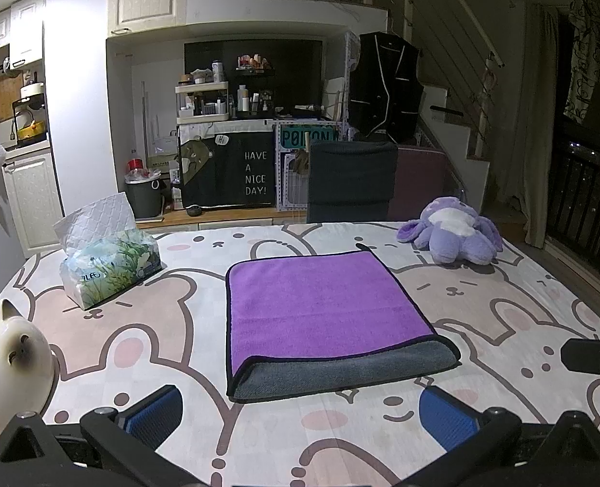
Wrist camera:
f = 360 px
Depth estimate for the surface at column 355, row 1, please.
=> 190 centimeters
please estimate depth for the surface at column 191, row 225
=> 229 centimeters
Is the separation between the surface at column 361, row 139 and the camera under 120 centimeters? Reply YES or NO.
=> NO
Work out how far the surface at column 16, row 118 is from the surface at column 353, row 20.
=> 238 centimeters
Next, the distance between the surface at column 191, row 225 and the surface at column 343, row 164.
=> 124 centimeters
